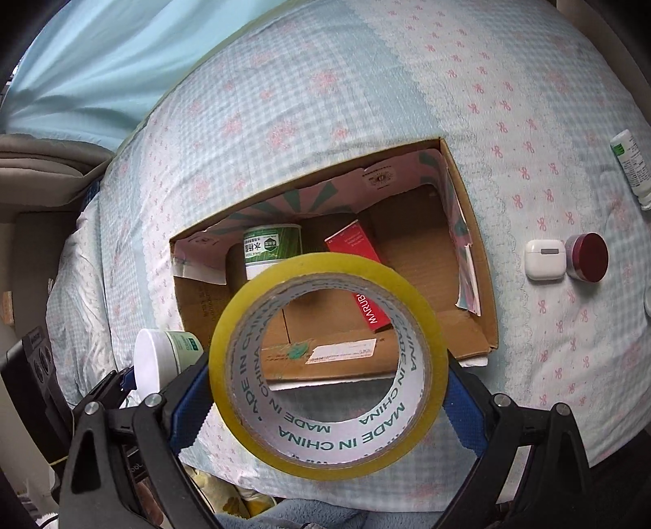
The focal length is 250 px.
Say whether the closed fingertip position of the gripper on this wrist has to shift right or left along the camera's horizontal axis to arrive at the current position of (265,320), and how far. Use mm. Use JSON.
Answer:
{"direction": "left", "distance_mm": 27}

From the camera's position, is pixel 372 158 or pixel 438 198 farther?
pixel 438 198

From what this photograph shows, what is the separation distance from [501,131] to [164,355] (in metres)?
0.393

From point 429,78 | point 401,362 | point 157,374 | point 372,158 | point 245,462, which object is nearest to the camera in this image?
point 401,362

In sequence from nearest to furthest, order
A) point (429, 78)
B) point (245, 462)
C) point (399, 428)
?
point (399, 428) → point (429, 78) → point (245, 462)

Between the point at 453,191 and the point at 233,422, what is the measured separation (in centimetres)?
20.1

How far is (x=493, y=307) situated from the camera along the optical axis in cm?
14.6

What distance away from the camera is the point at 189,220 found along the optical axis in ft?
1.264

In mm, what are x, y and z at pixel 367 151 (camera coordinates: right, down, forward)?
(49, -148, 264)

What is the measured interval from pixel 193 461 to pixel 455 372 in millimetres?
712

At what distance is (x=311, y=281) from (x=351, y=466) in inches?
3.13

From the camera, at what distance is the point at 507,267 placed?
219 millimetres

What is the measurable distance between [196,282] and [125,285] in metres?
0.446

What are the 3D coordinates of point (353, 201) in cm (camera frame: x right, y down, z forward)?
(2.8, -7.7, 24.2)

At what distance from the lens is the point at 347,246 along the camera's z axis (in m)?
0.243

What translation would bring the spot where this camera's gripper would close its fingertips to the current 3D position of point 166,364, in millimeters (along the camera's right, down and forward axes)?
(-111, 23, 10)

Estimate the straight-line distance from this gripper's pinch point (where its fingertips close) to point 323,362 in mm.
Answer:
102

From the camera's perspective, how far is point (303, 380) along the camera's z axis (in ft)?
0.697

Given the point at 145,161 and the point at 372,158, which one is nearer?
the point at 372,158

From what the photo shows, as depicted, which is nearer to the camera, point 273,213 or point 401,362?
point 401,362

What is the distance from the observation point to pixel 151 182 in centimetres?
44.1

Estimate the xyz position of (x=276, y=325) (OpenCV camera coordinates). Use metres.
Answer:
(-0.066, 0.063, 0.326)

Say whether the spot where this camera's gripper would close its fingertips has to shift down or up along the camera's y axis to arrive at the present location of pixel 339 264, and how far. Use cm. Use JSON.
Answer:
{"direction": "up", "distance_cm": 4.1}

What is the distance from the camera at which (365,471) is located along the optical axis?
8.1cm

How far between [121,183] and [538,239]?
0.935m

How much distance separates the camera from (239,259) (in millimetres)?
336

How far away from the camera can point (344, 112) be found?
269 millimetres
